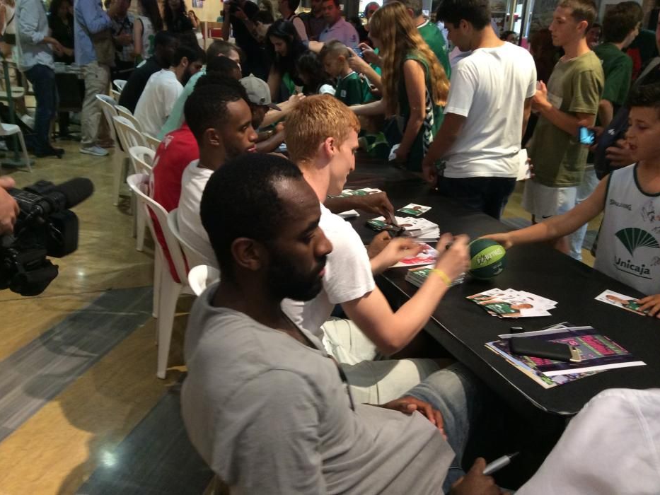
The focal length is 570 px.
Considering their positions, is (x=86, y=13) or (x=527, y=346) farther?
(x=86, y=13)

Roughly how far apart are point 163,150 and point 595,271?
6.02ft

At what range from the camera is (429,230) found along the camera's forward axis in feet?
7.39

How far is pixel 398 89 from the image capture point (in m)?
3.27

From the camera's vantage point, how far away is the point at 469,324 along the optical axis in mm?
1592

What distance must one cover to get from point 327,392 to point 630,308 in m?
1.14

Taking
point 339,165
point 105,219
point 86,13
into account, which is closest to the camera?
point 339,165

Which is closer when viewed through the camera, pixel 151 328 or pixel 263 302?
pixel 263 302

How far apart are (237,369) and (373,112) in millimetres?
3106

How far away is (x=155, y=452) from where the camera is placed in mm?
2174

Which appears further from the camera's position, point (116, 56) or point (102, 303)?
point (116, 56)

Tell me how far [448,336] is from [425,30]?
2.82m

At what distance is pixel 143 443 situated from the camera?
7.27 ft

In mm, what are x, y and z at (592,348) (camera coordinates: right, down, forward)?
(673, 258, 1470)

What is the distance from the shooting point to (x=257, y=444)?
89 centimetres

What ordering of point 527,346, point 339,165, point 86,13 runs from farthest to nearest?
point 86,13 → point 339,165 → point 527,346

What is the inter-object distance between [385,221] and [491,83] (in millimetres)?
887

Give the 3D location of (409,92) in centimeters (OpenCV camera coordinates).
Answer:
(43, -84, 312)

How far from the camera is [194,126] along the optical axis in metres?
2.31

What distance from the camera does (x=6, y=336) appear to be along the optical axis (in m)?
2.90

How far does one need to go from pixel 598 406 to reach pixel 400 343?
2.28 feet

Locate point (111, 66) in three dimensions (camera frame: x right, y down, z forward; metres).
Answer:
(-2.52, -2.08, 6.60)

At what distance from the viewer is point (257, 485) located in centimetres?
90
